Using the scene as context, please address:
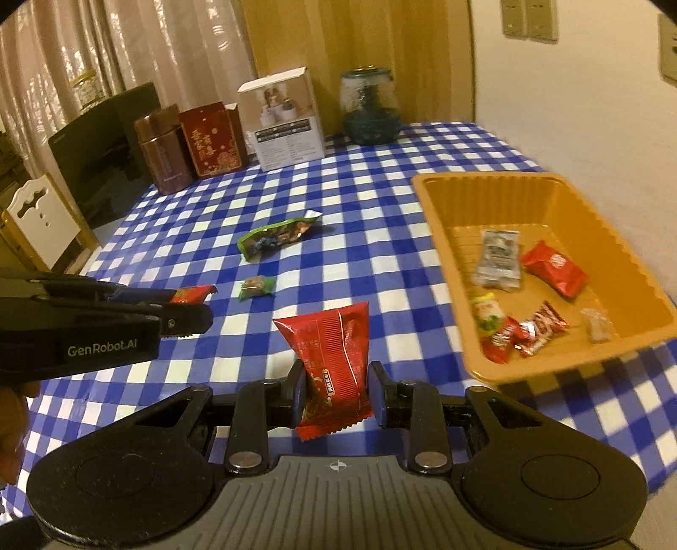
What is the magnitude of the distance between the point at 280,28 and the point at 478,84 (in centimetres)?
47.7

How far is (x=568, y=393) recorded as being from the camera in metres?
0.196

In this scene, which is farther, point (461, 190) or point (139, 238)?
point (139, 238)

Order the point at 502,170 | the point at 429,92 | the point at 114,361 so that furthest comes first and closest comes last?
1. the point at 429,92
2. the point at 502,170
3. the point at 114,361

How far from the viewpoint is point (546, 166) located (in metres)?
0.447

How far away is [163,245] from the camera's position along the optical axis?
46.0cm

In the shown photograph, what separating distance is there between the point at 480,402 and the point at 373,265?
27.1 centimetres

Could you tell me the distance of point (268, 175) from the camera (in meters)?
0.577

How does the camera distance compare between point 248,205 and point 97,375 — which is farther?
point 248,205

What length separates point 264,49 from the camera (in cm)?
52.3

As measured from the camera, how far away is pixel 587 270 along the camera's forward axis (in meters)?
0.267

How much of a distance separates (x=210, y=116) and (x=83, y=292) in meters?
0.532

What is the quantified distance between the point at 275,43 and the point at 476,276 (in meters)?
0.628

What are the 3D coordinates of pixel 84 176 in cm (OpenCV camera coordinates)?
(-78.7, -36.3, 70.4)

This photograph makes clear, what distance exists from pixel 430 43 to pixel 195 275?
69.0 centimetres

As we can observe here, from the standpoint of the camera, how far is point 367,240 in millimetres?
378

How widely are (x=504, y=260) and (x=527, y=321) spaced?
0.070 meters

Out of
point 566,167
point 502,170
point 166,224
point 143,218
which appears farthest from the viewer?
point 143,218

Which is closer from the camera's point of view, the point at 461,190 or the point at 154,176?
the point at 461,190

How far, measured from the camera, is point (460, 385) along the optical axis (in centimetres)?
22.7

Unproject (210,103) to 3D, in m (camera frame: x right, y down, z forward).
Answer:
(-0.631, -0.946, 1.285)

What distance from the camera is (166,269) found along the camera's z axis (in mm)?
411

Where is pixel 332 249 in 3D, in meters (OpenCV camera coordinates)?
(-0.005, -0.051, 0.376)
